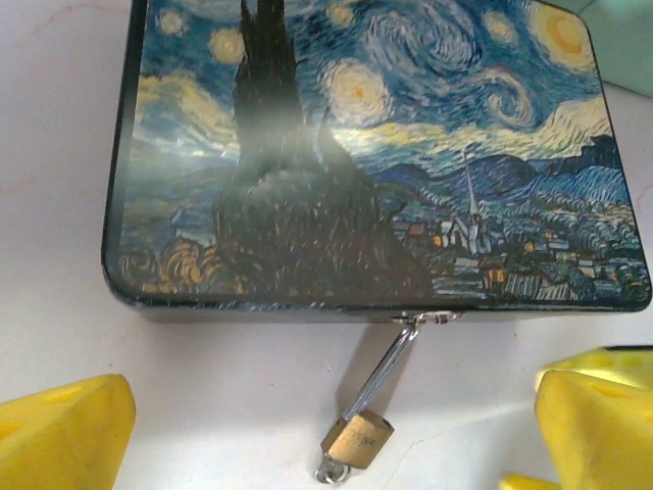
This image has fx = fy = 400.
Could you estimate how far the spot at pixel x=301, y=374 is from the camera in meters? Number only.
0.214
How far is the spot at pixel x=219, y=217 from me, looking through this camera in meters? Number only.
0.134
Work out whether the spot at pixel x=611, y=80 or the spot at pixel x=455, y=394 is the more distant one.
spot at pixel x=611, y=80
Depth order question: does the spot at pixel x=436, y=346 come after the spot at pixel x=607, y=268 going away from the camera? Write 1 for yes and 0 for no.
1
